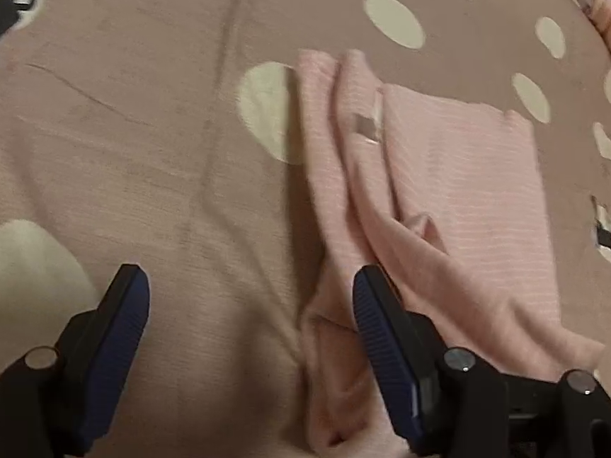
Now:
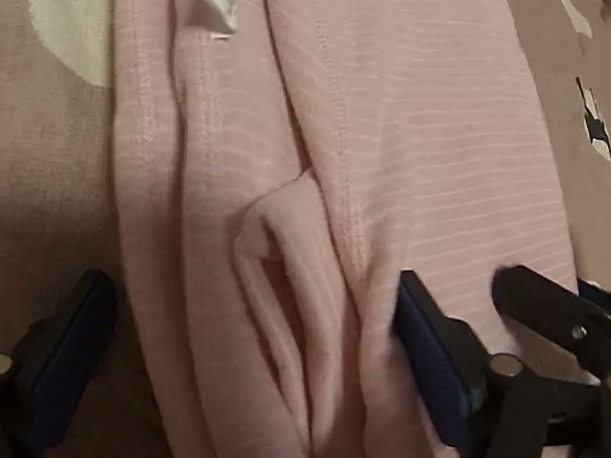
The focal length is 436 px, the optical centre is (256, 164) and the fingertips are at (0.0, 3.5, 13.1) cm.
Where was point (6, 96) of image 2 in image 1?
[227, 154]
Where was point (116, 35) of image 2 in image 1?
[304, 131]
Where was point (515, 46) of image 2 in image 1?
[533, 167]
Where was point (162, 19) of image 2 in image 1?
[329, 127]
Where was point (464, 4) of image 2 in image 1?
[501, 136]
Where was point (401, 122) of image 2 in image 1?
[452, 210]
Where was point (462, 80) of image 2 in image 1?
[494, 191]
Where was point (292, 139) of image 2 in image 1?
[393, 211]
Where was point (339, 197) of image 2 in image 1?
[416, 245]
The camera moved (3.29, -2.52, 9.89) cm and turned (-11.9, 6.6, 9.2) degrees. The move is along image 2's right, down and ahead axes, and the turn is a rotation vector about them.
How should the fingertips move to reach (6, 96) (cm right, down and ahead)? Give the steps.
Match in image 1: (227, 154)
Lens distortion: too large to triangulate
Estimated depth ≈ 11.7 cm
Right of the camera ≈ -7.7 cm
Down from the camera ≈ -2.1 cm
From the fingertips = (right, down, depth) - fingertips = (-7.7, -2.1, 11.7) - (0.0, 3.5, 13.1) = (-7.7, -5.6, -1.4) cm
Is that point where the fingertips would close? no
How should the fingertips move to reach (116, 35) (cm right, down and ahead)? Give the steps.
Match in image 1: (304, 131)
Lens distortion: too large to triangulate
Estimated depth ≈ 12.7 cm
Right of the camera ≈ -4.4 cm
Down from the camera ≈ -4.0 cm
From the fingertips = (right, down, depth) - fingertips = (-4.4, -4.0, 12.7) - (0.0, 3.5, 13.1) = (-4.4, -7.5, -0.4) cm
Is that point where the fingertips would close? no
